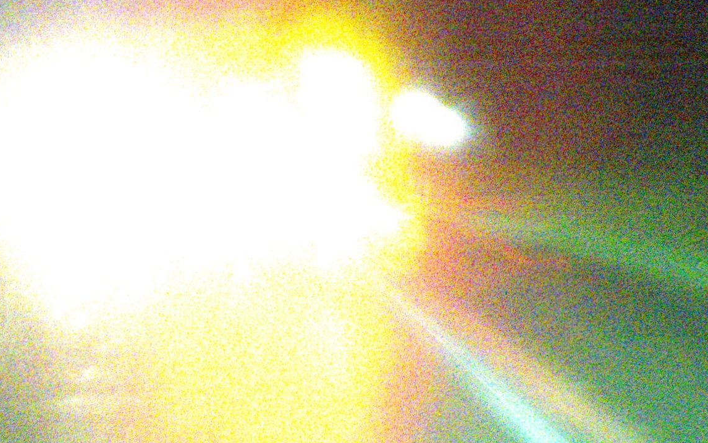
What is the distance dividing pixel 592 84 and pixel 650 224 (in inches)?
950

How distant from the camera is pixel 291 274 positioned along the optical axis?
23.8m

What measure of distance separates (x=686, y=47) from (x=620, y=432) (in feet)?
107

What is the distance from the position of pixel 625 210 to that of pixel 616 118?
69.4ft

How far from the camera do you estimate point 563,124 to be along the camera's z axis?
180 ft

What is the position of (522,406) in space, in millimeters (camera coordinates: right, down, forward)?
(1015, 1107, 12796)

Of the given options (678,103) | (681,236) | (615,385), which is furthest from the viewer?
(678,103)

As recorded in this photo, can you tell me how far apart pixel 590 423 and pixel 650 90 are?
37.8m

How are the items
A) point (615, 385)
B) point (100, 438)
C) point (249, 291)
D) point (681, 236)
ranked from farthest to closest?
point (681, 236) → point (249, 291) → point (615, 385) → point (100, 438)

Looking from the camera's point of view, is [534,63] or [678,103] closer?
[678,103]

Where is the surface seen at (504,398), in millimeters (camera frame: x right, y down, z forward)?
(923, 1084, 13055)

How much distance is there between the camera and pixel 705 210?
31.0 m

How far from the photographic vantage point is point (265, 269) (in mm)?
23811

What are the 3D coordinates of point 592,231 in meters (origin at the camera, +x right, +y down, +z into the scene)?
(3.58, 0.14, 31.88)

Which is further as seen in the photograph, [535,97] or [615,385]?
[535,97]

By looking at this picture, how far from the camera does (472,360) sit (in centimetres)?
1579

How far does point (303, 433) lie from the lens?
1134 cm

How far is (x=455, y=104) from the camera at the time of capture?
181 feet

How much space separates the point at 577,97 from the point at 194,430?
44.7m

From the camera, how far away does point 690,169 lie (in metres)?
32.7

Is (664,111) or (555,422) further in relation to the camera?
(664,111)

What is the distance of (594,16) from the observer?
53.0m

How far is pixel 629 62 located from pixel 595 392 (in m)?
35.6
